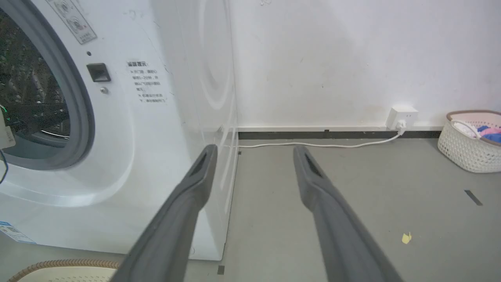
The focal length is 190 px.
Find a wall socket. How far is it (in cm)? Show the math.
Location: (402, 112)
Endpoints: (388, 117), (417, 117)
Span in the image = 417 - 388 = 29 px
Physical span ≈ 11.5 cm
Distance from the camera = focal length * physical span / span in the image = 190 * 11.5 / 29 = 75.3 cm
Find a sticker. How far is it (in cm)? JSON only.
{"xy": [82, 30], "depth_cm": 20.0}
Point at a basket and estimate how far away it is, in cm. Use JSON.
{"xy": [462, 153], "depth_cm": 68.5}
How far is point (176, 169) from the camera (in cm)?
28.4
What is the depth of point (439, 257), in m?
0.462
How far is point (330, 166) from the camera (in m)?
0.741
